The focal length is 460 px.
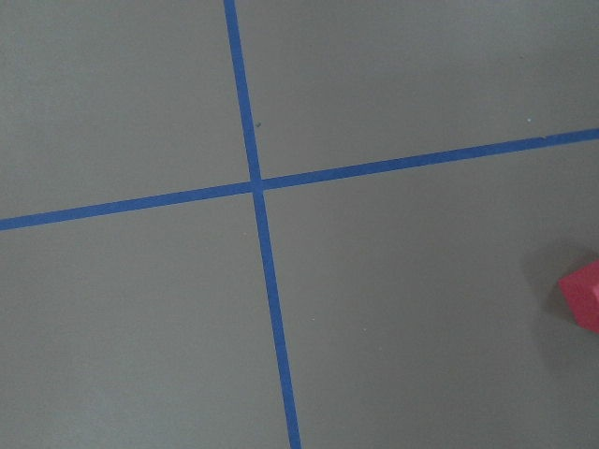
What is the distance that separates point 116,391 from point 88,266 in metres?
0.109

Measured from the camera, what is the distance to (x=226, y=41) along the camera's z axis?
0.389m

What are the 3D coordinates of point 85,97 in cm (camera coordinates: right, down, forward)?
(-21.5, -10.7, 38.4)

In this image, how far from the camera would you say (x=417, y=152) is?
1.303 ft

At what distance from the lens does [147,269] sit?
1.271 ft

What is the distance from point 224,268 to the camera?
1.280ft

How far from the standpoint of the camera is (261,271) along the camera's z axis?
0.392 metres

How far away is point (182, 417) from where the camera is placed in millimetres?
388

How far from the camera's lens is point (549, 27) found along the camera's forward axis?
0.404 meters

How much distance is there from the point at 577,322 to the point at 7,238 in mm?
491

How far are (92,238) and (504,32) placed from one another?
15.68 inches

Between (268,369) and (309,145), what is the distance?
0.196 m

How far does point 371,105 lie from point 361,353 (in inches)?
8.44

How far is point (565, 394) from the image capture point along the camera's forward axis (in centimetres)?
40.5

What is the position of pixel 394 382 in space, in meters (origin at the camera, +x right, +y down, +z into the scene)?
(0.047, 0.137, 0.397)

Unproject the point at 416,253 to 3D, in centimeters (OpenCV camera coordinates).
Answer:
(6.7, 2.5, 39.8)

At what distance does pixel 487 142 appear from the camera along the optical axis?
1.315ft

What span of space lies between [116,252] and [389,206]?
0.236 m
